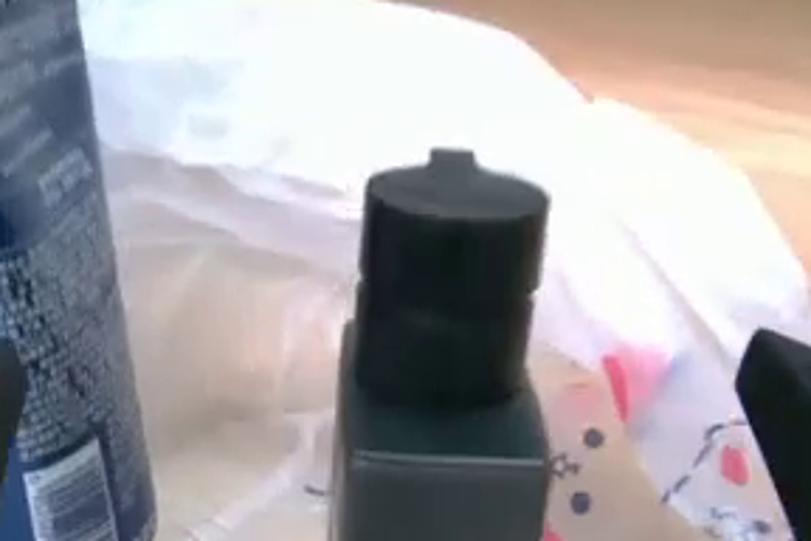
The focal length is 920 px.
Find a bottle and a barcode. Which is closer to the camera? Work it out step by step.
Bottle: at (440, 463), depth ≈ 14.7 cm
Barcode: at (71, 488), depth ≈ 20.2 cm
Compare the depths: 14.7 < 20.2
Closer to the camera: bottle
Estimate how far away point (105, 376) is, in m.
0.208
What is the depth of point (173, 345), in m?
0.330
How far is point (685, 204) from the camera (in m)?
0.269
